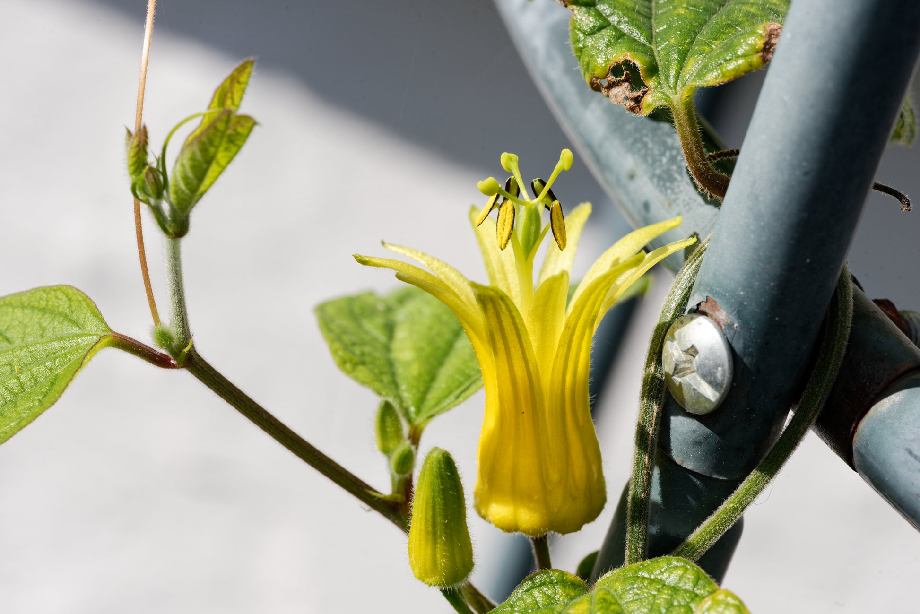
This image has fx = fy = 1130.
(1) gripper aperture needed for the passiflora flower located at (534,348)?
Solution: Around 4 cm across.
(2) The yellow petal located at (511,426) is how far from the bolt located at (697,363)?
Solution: roughly 3 cm
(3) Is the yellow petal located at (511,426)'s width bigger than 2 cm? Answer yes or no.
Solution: no
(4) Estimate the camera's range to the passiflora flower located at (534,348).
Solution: Its depth is about 14 cm.
